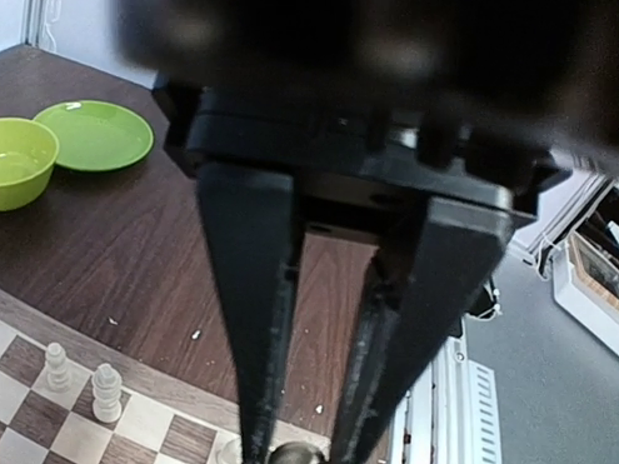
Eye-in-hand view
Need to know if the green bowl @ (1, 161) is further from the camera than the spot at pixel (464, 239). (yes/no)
yes
